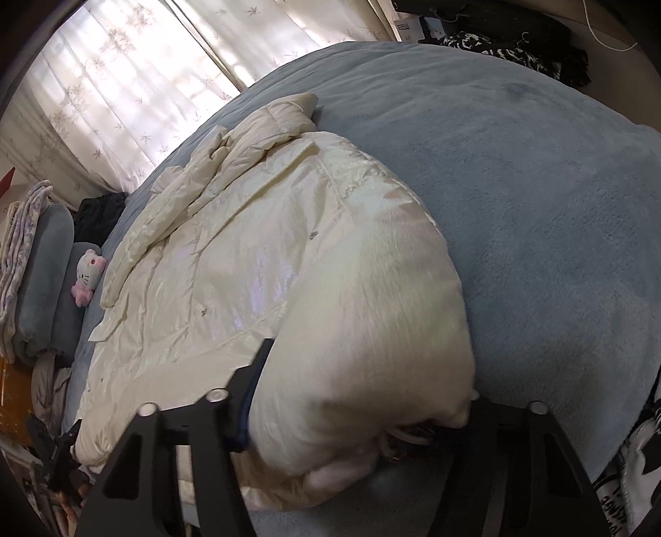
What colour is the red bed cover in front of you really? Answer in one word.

Blue

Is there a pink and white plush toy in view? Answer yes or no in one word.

Yes

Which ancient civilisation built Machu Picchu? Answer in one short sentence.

The Inca built Machu Picchu.

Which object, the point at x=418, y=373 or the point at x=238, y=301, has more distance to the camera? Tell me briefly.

My answer is the point at x=238, y=301.

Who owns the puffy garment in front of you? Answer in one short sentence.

I can't tell who owns it from what I see.

